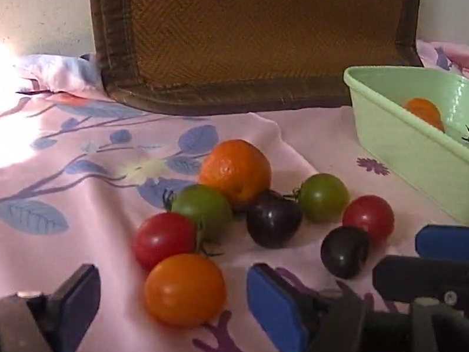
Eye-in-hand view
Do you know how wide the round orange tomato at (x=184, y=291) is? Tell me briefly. Roughly 33 mm.
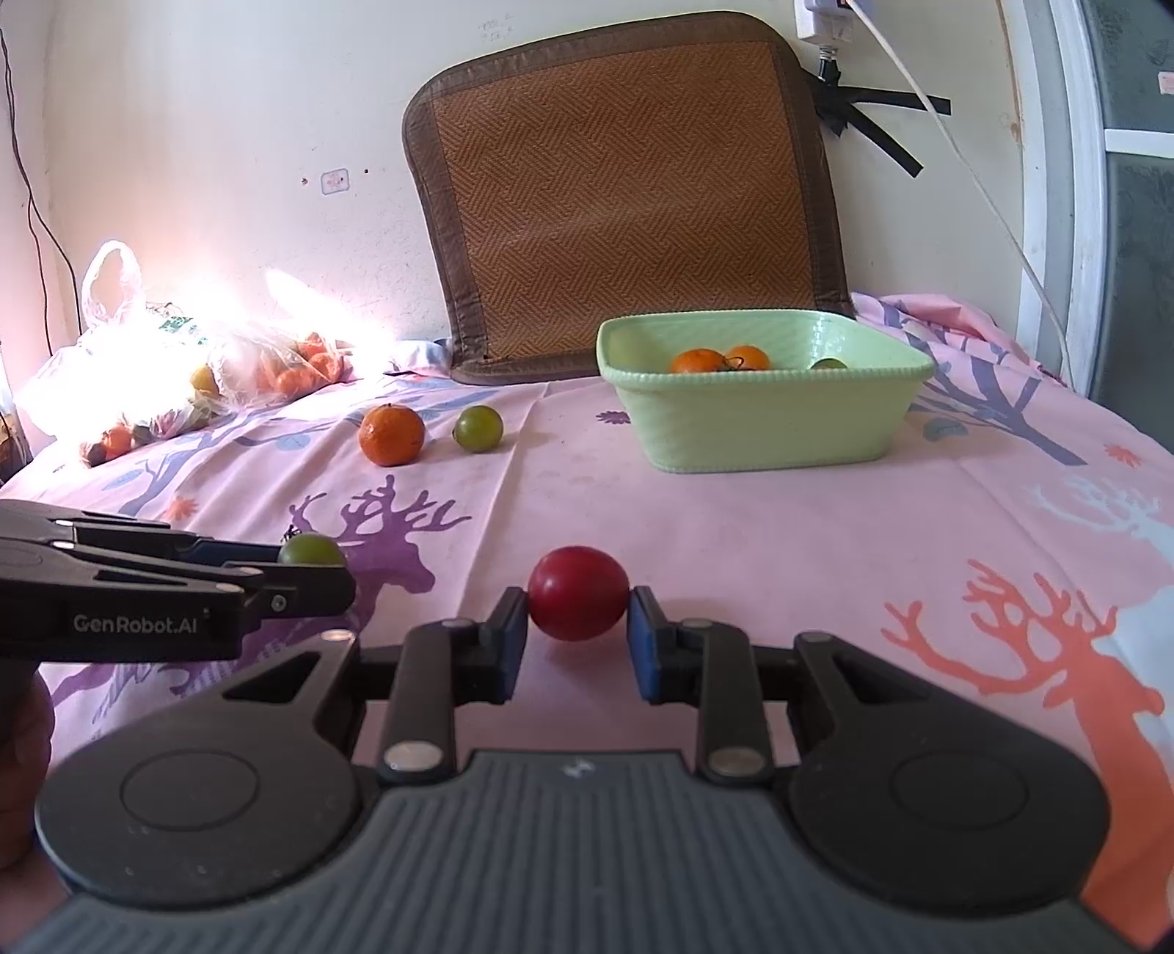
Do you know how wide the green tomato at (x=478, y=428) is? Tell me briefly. Roughly 28 mm.
